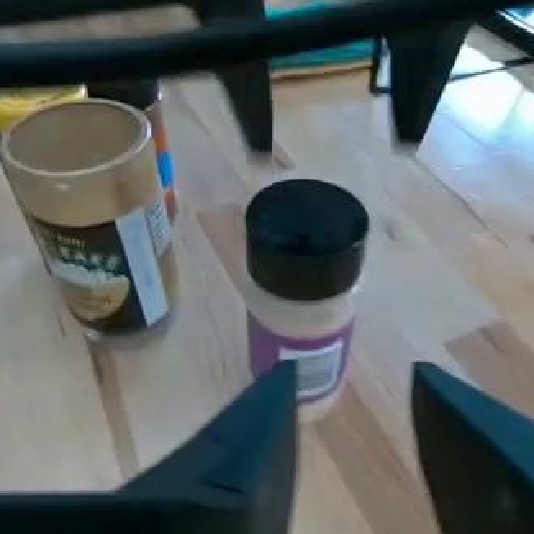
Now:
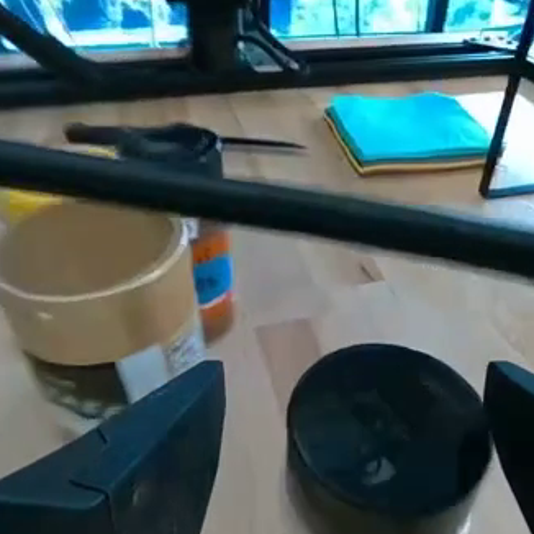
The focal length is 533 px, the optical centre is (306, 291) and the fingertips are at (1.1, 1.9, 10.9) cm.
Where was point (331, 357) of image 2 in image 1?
[270, 186]
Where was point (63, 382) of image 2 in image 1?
[74, 242]
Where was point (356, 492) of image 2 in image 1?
[293, 253]
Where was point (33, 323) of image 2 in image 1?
[54, 195]
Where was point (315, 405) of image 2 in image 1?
[264, 212]
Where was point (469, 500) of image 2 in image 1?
[360, 249]
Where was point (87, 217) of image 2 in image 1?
[73, 115]
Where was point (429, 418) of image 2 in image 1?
[334, 207]
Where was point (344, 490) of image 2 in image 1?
[289, 251]
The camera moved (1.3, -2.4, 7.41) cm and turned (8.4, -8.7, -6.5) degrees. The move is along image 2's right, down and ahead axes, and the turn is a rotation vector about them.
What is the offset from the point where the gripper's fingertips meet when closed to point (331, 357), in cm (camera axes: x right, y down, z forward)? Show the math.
Same point in image 1: (270, 186)
Lens distortion: small
Corrected for the turn = (270, 186) rotated by (-8.4, 8.7, 6.5) degrees = (359, 266)
Shift in y = 266 - 357 = -91 px
Pixels from centre = 266 - 291 = -25 px
Depth = (focal length * move down - pixels from centre * move ahead) / shift = (533 * (-2.4) - (-25) * 7.41) / (-91) = (-1279.2 - (-185.25)) / (-91) = -1093.95 / (-91) = 12.0 cm
Right of the camera = (x - centre x) * depth / focal length = (331 - 306) * 12.0 / 533 = 0.6 cm
Down from the camera = (y - centre y) * depth / focal length = (357 - 291) * 12.0 / 533 = 1.5 cm
From the fingertips = (right, down, depth) - fingertips = (0.6, 1.5, 12.0) - (1.1, 1.9, 10.9) = (-0.5, -0.4, 1.1) cm
Between the fingers? maybe
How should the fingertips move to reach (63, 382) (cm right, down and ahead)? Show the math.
Same point in image 1: (74, 242)
Lens distortion: small
Corrected for the turn = (74, 242) rotated by (-8.4, 8.7, 6.5) degrees = (168, 301)
Shift in x = 168 - 63 = 105 px
Pixels from centre = 168 - 306 = -138 px
Depth = (focal length * move right - pixels from centre * move ahead) / shift = (533 * 1.3 - (-138) * 7.41) / 105 = (692.9 - (-1022.58)) / 105 = 1715.48 / 105 = 16.3 cm
Right of the camera = (x - centre x) * depth / focal length = (63 - 306) * 16.3 / 533 = -7.4 cm
Down from the camera = (y - centre y) * depth / focal length = (382 - 291) * 16.3 / 533 = 2.8 cm
From the fingertips = (right, down, depth) - fingertips = (-7.4, 2.8, 16.3) - (1.1, 1.9, 10.9) = (-8.5, 0.9, 5.4) cm
Between the fingers? no
